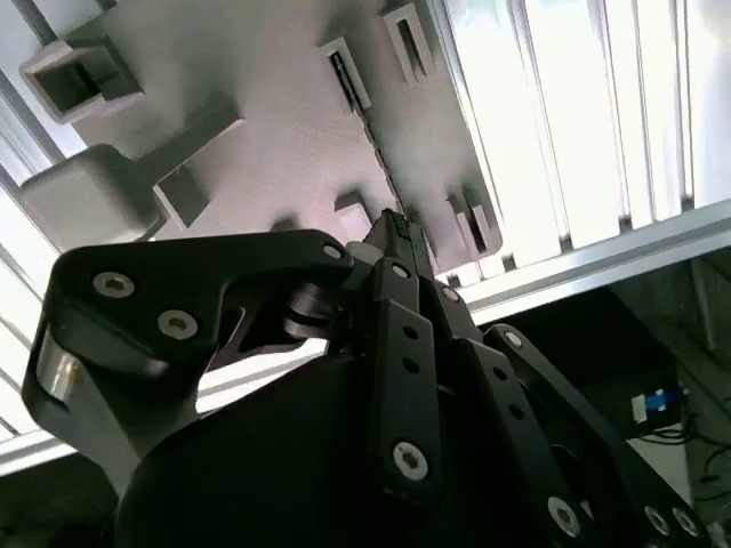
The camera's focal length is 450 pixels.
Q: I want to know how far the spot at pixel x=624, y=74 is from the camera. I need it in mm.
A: Around 252 millimetres.
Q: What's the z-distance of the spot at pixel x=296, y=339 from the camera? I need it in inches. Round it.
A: Close to 4 inches.
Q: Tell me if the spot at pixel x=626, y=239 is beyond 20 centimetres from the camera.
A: Yes.
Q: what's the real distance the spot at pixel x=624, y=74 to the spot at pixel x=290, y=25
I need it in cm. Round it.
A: My estimate is 19 centimetres.
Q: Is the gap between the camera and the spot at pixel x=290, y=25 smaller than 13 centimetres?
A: No.
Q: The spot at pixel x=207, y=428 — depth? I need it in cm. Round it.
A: Depth: 6 centimetres.
